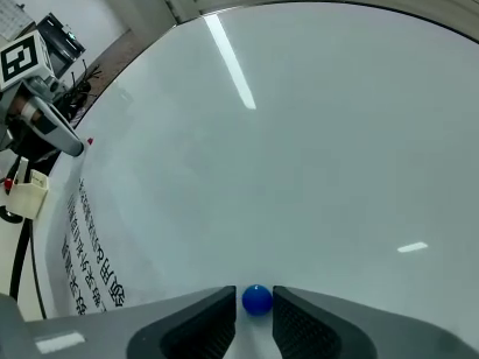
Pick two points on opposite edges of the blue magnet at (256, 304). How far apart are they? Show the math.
Physical span ≈ 1.7 cm
Edges: (256, 284), (256, 316)
Span in the image = 316 - 284 = 32 px
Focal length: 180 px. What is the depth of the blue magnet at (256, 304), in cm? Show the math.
Distance = focal length · physical span / span in the image = 180 · 1.7 / 32 = 9.6 cm
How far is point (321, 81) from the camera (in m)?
0.152
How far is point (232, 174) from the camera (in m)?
0.139
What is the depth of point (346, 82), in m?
0.144
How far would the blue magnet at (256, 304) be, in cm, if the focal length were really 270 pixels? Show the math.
Distance = focal length · physical span / span in the image = 270 · 1.7 / 32 = 14.3 cm
